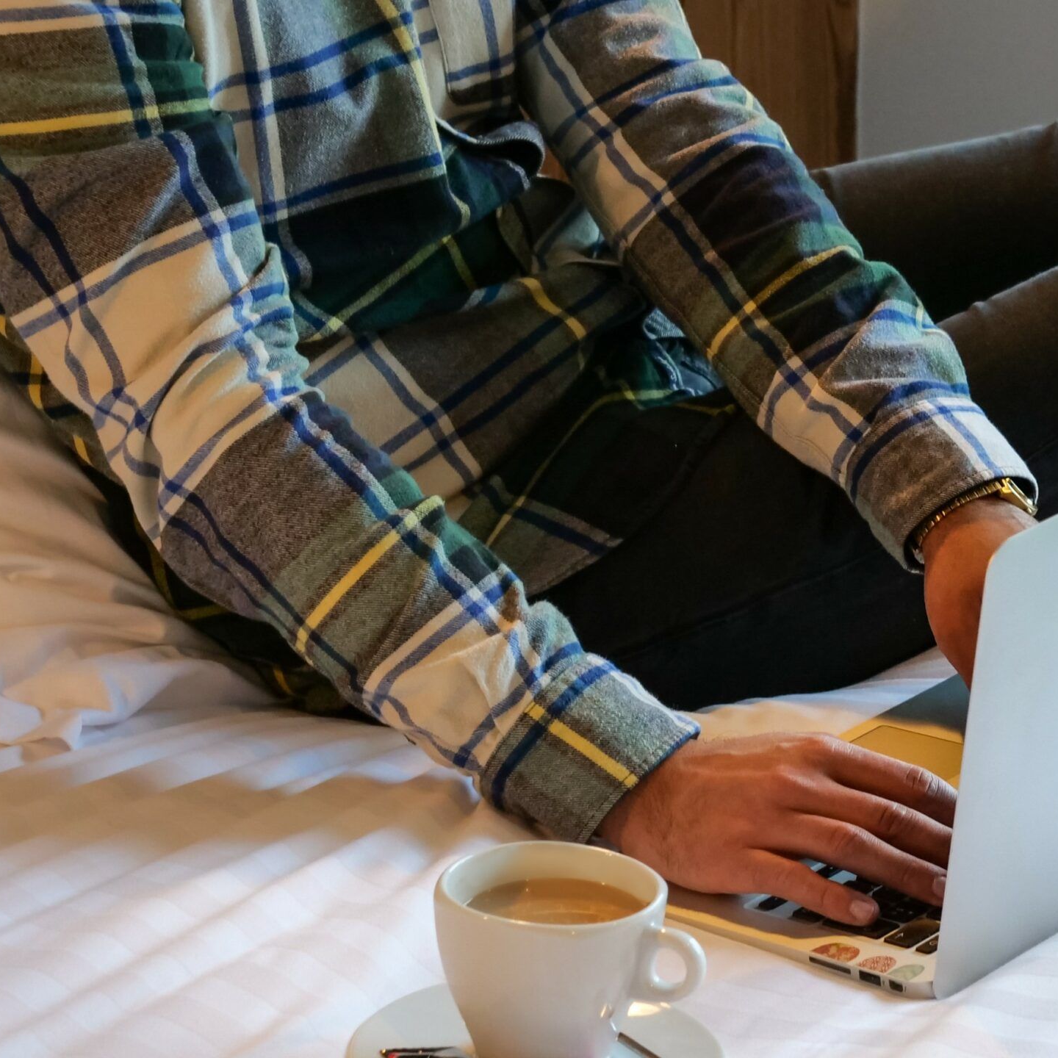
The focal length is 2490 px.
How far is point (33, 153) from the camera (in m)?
1.302
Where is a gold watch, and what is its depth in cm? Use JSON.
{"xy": [968, 497], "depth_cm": 141.1}
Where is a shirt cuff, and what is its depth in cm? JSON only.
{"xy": [580, 748], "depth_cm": 126.8}
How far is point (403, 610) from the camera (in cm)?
128.9
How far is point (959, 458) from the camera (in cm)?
141.5
